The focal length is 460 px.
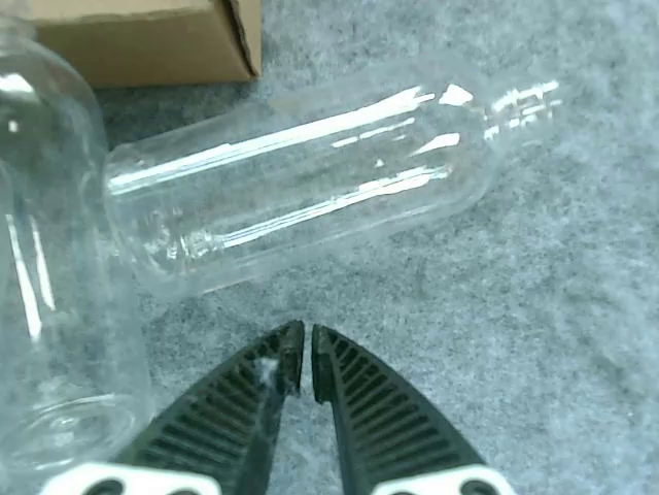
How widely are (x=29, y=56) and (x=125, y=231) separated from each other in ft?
0.181

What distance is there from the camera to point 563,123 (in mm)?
141

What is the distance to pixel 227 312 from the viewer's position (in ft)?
0.454

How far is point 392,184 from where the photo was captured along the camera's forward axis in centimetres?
14.1

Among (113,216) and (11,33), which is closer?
(11,33)

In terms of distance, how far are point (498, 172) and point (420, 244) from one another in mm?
32

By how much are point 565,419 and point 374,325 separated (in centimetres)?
5.9

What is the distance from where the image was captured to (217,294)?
0.139 meters

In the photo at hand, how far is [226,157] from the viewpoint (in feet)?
0.473

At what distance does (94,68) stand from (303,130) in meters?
0.061

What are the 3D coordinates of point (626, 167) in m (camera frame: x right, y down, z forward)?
(0.085, -0.024, 0.138)

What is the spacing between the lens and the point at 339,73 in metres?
0.147

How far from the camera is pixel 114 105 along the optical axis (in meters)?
0.149

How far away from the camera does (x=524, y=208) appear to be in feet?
0.453

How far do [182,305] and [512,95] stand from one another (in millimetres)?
119

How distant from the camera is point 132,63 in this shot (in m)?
0.131

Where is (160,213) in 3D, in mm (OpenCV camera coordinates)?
(-56, -11, 143)

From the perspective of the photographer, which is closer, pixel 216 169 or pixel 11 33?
pixel 11 33

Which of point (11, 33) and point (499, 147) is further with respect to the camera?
point (499, 147)

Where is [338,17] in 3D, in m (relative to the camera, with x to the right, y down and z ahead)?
(-0.001, -0.074, 0.149)

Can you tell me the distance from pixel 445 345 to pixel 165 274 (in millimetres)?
86
